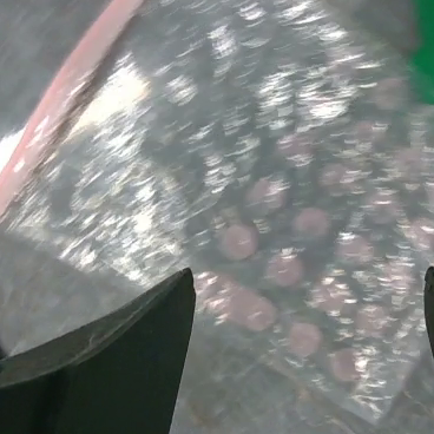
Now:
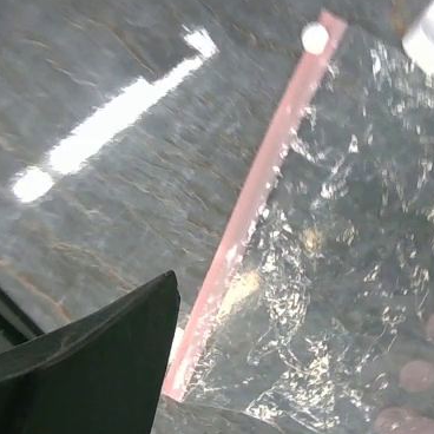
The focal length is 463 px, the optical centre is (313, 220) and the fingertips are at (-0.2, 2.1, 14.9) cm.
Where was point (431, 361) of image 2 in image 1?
[251, 228]
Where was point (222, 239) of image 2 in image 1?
[60, 75]
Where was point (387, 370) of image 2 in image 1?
[207, 229]
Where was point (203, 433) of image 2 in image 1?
[13, 275]
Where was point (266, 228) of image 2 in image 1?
[105, 73]
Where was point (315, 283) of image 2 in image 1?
[146, 134]
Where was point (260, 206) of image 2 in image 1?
[101, 52]
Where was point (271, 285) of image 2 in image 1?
[103, 129]
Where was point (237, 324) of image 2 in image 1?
[64, 161]
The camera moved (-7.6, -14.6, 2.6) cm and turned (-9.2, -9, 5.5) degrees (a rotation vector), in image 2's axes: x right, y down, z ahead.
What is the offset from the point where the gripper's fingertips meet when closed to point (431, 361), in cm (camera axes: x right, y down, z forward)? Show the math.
Match in image 1: (251, 228)
Lens distortion: small
Without the rotation = (251, 228) rotated by (9.2, 9, -5.5) degrees = (321, 156)
Shift in y = 156 − 361 = -205 px
Pixels from centre = 156 − 220 = -64 px
Depth = (focal length × move down − pixels from centre × move ahead) / shift = (463 × (-14.6) − (-64) × 2.6) / (-205) = (-6759.8 − (-166.4)) / (-205) = -6593.4 / (-205) = 32.2 cm
Right of the camera = (x − centre x) × depth / focal length = (431 − 313) × 32.2 / 463 = 8.2 cm
Down from the camera = (y − centre y) × depth / focal length = (361 − 220) × 32.2 / 463 = 9.8 cm
From the fingertips = (right, down, depth) − fingertips = (8.2, 9.8, 32.2) − (-0.2, 2.1, 14.9) = (8.4, 7.7, 17.3) cm
Between the fingers? no
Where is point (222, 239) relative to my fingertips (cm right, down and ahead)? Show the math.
Match in image 1: (60, 75)
Lens distortion: small
Without the rotation = (60, 75) rotated by (9.2, 9, -5.5) degrees = (120, 25)
Shift in y = 25 − 239 = -214 px
Pixels from centre = 25 − 220 = -195 px
Depth = (focal length × move down − pixels from centre × move ahead) / shift = (463 × (-14.6) − (-195) × 2.6) / (-214) = (-6759.8 − (-507)) / (-214) = -6252.8 / (-214) = 29.2 cm
Right of the camera = (x − centre x) × depth / focal length = (222 − 313) × 29.2 / 463 = -5.7 cm
Down from the camera = (y − centre y) × depth / focal length = (239 − 220) × 29.2 / 463 = 1.2 cm
From the fingertips = (right, down, depth) − fingertips = (-5.7, 1.2, 29.2) − (-0.2, 2.1, 14.9) = (-5.5, -0.9, 14.3) cm
Between the fingers? no
